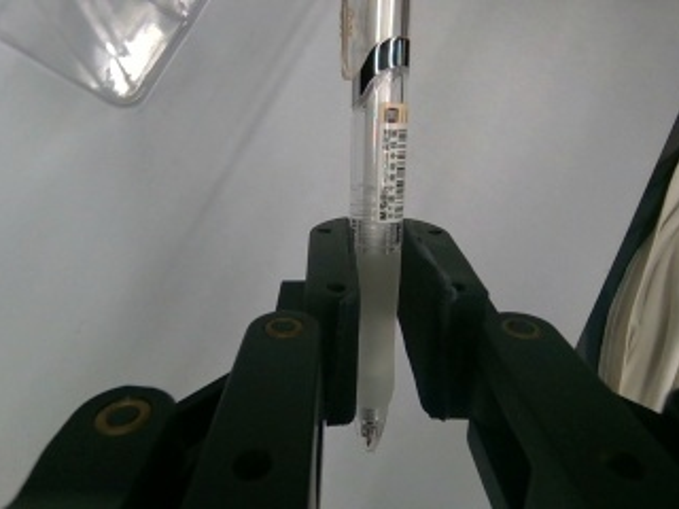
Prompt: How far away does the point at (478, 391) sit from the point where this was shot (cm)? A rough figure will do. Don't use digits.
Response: Eight centimetres.

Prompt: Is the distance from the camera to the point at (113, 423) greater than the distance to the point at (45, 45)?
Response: No.

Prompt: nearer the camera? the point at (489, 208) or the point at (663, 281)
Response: The point at (489, 208).

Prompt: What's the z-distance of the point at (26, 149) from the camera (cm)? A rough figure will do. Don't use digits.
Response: Seventeen centimetres.

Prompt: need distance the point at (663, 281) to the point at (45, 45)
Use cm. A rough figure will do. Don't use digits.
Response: Thirty-one centimetres.

